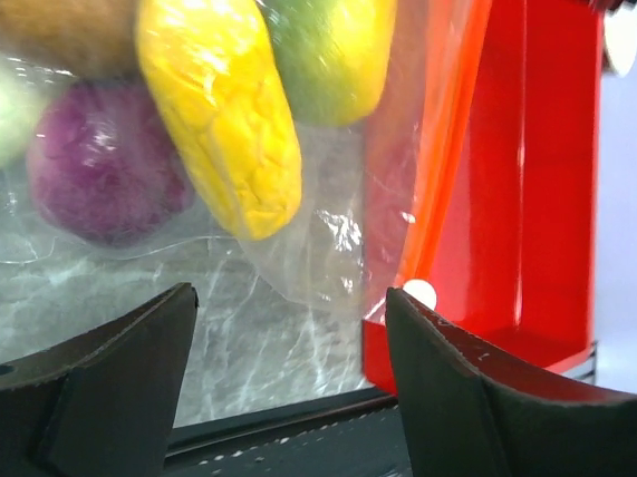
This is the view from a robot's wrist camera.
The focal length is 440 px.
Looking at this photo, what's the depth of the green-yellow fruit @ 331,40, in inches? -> That's 5.9 inches.
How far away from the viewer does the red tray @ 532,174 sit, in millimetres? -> Close to 501 millimetres.
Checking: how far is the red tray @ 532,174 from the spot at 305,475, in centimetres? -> 39.8 centimetres
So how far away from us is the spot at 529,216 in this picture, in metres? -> Approximately 0.504 metres.
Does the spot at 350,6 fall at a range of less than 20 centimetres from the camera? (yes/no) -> yes
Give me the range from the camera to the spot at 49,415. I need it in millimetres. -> 64 millimetres or so.
